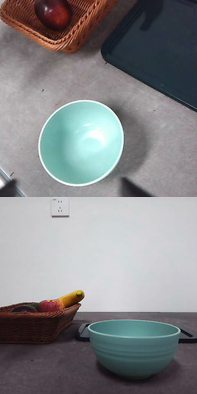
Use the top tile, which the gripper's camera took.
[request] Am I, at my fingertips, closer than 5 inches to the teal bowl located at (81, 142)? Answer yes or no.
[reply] no
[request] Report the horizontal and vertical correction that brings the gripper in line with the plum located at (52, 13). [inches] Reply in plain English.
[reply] Lining up the fingers on the plum located at (52, 13) means moving them 1.0 inches left and 4.1 inches up.
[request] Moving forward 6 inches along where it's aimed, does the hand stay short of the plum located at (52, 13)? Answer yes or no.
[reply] yes
